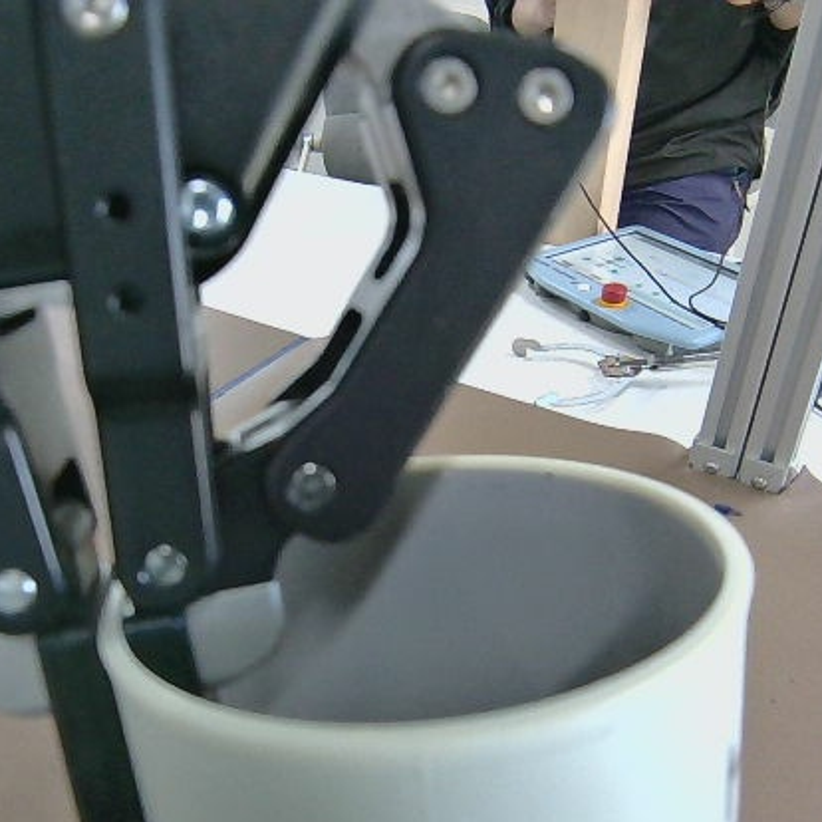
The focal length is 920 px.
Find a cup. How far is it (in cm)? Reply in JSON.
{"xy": [477, 753], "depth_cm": 8.8}
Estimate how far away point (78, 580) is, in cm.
11.7
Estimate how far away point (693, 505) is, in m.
0.132
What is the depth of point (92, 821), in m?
0.125
